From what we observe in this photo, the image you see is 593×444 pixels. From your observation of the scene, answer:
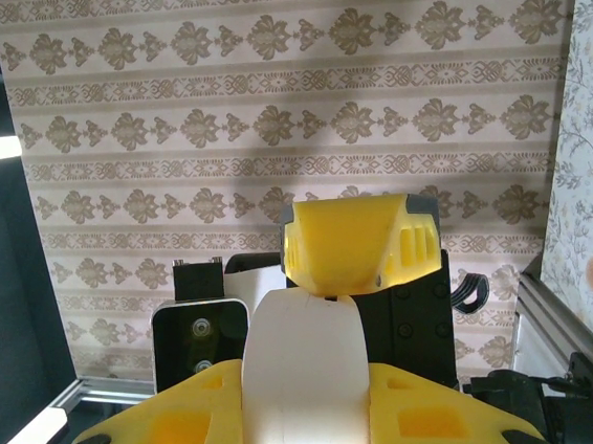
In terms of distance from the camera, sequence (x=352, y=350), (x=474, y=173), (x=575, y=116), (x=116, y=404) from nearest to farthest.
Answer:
(x=352, y=350), (x=575, y=116), (x=474, y=173), (x=116, y=404)

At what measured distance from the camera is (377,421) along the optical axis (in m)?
0.067

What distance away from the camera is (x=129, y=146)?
771 mm

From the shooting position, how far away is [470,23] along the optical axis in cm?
62.1

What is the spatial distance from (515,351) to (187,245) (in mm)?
641

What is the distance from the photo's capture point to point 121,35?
2.357ft

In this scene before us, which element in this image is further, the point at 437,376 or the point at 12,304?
the point at 12,304

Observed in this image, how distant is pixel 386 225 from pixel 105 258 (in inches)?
33.57

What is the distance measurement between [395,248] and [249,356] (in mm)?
51

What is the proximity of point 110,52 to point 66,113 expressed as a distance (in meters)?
0.148

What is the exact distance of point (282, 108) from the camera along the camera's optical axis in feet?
2.311

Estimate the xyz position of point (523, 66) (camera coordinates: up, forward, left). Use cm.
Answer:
(23.9, 62.3, -34.8)

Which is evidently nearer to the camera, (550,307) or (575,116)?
(575,116)

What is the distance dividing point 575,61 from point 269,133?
455mm

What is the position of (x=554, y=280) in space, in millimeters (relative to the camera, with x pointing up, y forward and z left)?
(-83, 573, -368)

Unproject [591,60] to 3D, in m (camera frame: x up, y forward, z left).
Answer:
(0.193, 0.483, -0.352)

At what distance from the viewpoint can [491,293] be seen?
0.723 meters

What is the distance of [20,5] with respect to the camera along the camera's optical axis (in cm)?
73.4

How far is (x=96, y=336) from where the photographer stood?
0.910 meters

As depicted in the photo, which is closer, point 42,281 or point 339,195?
point 339,195

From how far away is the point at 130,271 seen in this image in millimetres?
847

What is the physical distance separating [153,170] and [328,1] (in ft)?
1.400

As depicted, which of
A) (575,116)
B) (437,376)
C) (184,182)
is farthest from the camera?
(184,182)
